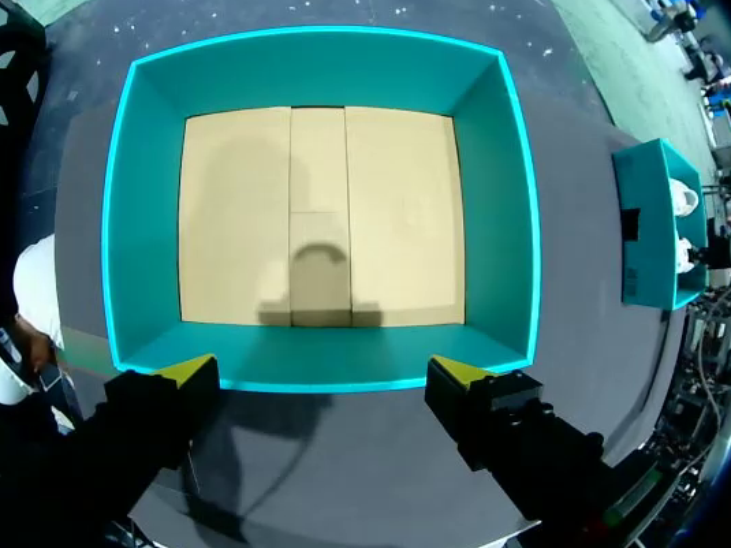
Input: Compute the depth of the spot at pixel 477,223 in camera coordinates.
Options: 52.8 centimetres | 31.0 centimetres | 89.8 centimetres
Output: 31.0 centimetres
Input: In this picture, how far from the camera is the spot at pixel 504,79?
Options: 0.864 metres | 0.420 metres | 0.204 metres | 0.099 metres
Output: 0.204 metres
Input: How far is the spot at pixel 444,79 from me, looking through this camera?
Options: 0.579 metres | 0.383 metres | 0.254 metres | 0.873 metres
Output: 0.254 metres
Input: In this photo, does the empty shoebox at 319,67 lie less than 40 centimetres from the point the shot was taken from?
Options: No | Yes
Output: Yes
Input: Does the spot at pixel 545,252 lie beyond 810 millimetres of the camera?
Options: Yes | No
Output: No
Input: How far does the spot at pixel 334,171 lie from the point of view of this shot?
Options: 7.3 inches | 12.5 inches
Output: 12.5 inches
